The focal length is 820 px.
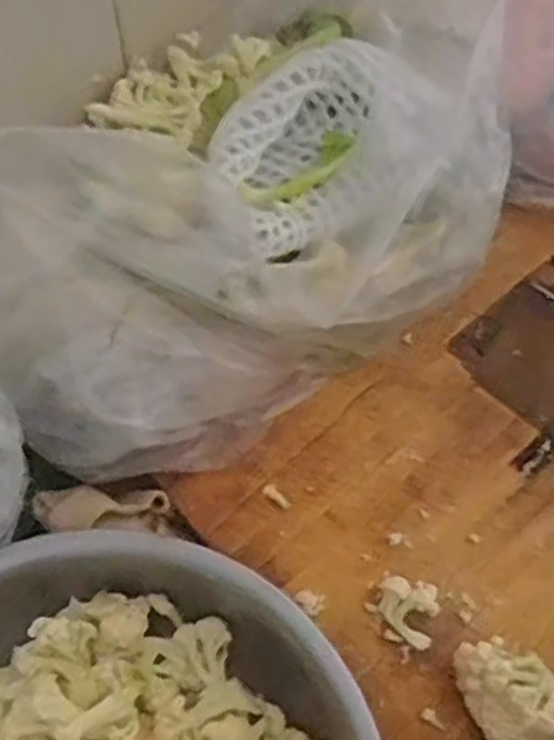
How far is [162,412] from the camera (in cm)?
54.8

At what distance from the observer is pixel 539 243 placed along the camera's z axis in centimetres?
71.6

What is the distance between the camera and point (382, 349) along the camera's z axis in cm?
65.0

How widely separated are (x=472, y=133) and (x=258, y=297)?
0.223 metres

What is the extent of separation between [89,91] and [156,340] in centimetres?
17.7

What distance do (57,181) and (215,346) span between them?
164mm

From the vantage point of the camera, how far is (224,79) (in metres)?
0.594

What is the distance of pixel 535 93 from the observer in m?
0.660

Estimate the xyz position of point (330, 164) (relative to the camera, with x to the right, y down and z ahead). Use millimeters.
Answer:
(37, -145, 594)

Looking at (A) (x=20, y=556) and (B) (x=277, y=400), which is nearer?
(A) (x=20, y=556)

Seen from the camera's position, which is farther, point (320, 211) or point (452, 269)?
point (452, 269)

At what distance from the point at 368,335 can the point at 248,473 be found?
5.47 inches

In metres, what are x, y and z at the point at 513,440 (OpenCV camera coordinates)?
(0.182, 0.055, 0.645)

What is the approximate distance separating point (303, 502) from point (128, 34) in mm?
349

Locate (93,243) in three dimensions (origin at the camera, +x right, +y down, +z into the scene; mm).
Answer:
(-106, -73, 474)

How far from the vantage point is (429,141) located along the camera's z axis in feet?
1.970

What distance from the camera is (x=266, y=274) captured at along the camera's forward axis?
20.29 inches

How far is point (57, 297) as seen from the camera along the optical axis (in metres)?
0.530

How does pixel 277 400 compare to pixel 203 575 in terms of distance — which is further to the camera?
pixel 277 400

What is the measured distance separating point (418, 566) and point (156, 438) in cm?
21.0

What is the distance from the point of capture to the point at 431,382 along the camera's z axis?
0.666m
